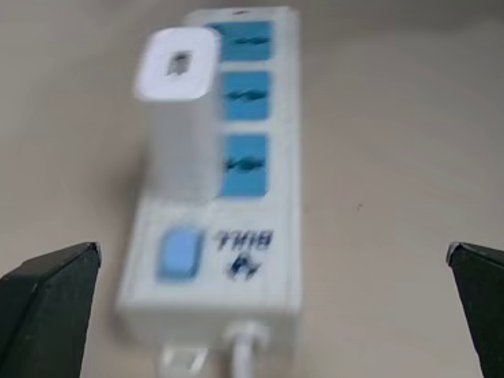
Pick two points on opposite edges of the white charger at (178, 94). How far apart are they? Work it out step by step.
Real size ≈ 5.7 cm
Endpoints: (177, 28), (180, 202)
Size in pixels = √((180 - 177)² + (202 - 28)²) = 174 px
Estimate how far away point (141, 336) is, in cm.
18.7
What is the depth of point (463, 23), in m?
0.30
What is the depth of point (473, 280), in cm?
9.5
